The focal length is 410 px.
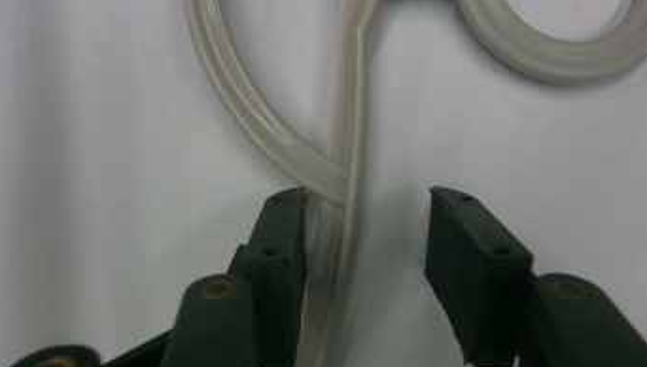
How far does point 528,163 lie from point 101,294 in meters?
0.12

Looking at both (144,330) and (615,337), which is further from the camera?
(144,330)

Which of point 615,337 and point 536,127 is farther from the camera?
point 536,127

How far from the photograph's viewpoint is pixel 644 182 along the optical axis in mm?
113

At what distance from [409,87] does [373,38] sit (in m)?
0.02

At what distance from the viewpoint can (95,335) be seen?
111mm

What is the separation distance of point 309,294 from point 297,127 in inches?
1.80

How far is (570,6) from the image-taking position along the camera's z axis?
4.66 inches

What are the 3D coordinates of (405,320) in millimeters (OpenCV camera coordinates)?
(23, 38, 111)

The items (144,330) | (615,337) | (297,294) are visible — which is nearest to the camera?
(615,337)

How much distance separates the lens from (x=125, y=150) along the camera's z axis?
0.12 metres

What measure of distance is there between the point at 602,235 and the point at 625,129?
0.103ft

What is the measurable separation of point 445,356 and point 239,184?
0.242 feet

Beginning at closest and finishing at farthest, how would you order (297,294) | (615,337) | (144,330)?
(615,337) < (297,294) < (144,330)

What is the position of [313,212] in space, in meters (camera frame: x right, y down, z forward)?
(-0.003, 0.008, 0.105)

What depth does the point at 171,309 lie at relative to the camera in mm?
112

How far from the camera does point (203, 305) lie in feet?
0.20

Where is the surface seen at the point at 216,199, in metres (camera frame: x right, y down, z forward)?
(-0.030, 0.005, 0.115)

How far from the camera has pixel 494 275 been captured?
0.07 metres

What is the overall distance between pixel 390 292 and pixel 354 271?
0.01 m

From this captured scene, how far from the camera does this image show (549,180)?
0.373ft

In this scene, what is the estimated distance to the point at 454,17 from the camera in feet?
0.39

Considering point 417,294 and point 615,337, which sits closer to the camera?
point 615,337
